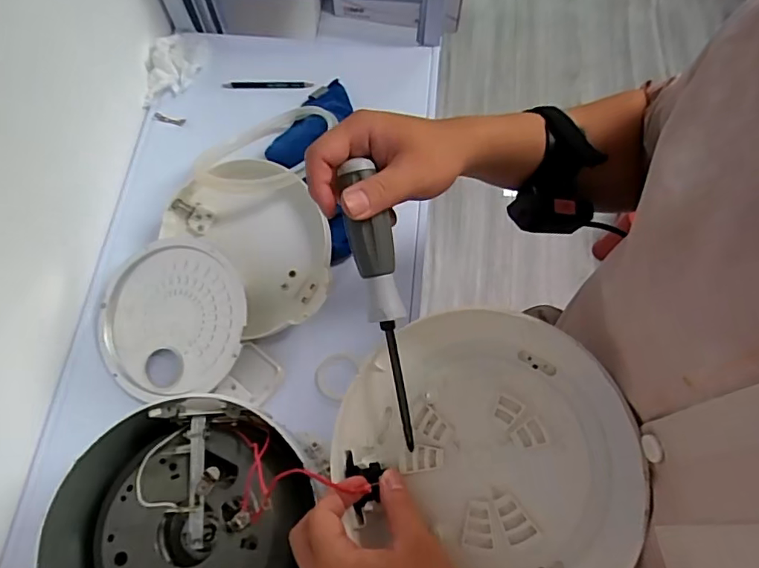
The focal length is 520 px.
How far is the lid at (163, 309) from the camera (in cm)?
59.3
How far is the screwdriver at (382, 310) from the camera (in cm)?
37.2
